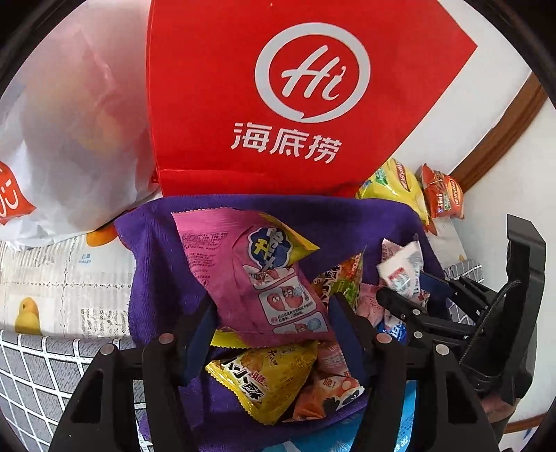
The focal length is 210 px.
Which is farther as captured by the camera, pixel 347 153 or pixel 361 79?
pixel 347 153

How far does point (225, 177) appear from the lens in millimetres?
189

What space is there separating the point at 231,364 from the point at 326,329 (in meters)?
0.073

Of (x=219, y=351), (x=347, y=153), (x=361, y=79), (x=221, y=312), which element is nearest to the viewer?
(x=221, y=312)

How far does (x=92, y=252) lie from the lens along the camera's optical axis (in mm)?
155

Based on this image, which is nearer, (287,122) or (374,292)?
(287,122)

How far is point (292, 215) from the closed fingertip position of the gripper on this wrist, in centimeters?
10.9

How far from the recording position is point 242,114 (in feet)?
0.445

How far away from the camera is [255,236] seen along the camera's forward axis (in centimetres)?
10.3

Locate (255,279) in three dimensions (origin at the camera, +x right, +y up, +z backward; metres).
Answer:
(-0.008, -0.017, -0.097)

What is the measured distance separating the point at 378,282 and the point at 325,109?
19.3 centimetres

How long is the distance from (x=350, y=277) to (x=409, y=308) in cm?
6.8

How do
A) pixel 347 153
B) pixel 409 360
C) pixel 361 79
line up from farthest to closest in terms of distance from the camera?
pixel 347 153
pixel 361 79
pixel 409 360

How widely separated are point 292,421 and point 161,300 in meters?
0.136

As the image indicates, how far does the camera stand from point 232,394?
0.446 feet

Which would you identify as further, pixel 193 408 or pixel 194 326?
pixel 193 408

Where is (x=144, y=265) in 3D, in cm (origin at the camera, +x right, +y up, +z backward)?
(-9.7, -1.8, -13.9)

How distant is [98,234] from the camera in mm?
165

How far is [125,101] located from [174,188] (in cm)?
10.2

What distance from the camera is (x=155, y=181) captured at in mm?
202

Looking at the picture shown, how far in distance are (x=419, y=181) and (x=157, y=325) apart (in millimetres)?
552

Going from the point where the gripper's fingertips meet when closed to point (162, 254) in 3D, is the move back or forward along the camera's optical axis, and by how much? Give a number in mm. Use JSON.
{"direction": "forward", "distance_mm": 25}

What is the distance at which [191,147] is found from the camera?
5.99 inches

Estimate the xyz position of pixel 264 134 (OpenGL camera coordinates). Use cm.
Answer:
(-0.8, 8.5, -15.6)

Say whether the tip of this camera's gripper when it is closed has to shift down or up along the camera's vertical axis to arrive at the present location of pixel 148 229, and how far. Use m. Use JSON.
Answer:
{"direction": "up", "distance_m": 0.044}

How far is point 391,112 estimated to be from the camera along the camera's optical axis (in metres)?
0.139

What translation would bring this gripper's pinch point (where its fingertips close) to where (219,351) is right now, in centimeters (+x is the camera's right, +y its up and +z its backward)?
(-4.2, -5.2, -1.8)
